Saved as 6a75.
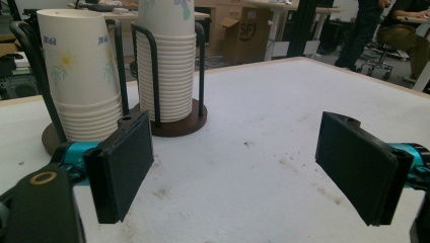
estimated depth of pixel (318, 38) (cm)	262.6
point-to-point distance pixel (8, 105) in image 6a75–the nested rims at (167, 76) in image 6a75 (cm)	25.6
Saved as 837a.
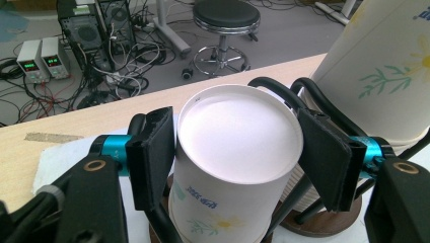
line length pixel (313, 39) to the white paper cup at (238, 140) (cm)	194.8
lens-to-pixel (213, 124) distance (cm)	9.1
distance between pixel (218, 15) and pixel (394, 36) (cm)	97.4
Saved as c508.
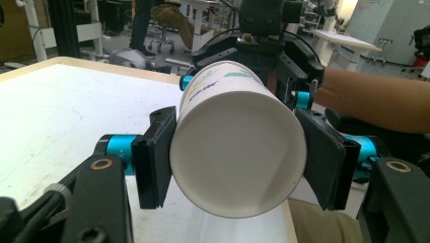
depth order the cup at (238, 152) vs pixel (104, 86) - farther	pixel (104, 86)
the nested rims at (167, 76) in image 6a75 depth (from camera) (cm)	26.1
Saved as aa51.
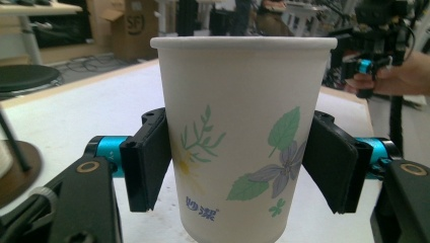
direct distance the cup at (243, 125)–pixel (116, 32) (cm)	274.4
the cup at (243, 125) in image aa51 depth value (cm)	6.9
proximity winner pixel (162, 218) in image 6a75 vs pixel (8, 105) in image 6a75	pixel (162, 218) in image 6a75
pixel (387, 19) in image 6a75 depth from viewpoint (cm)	251.6
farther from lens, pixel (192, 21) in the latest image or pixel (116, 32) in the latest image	pixel (116, 32) in the latest image
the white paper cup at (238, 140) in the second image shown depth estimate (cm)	8.8
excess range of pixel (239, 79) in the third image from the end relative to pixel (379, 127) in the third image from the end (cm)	26.0
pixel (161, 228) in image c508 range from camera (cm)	20.9
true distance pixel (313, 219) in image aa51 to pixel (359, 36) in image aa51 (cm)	25.7
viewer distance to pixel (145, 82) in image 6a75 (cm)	27.1
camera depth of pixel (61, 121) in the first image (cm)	22.3
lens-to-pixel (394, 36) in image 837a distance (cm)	9.2
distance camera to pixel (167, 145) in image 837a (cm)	8.8
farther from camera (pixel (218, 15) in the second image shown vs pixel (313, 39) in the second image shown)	pixel (313, 39) in the second image shown
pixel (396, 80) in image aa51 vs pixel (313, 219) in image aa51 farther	pixel (396, 80) in image aa51
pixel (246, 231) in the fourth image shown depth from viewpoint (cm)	8.5
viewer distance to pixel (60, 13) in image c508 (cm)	109.9
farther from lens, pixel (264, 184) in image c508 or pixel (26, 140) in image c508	pixel (26, 140) in image c508
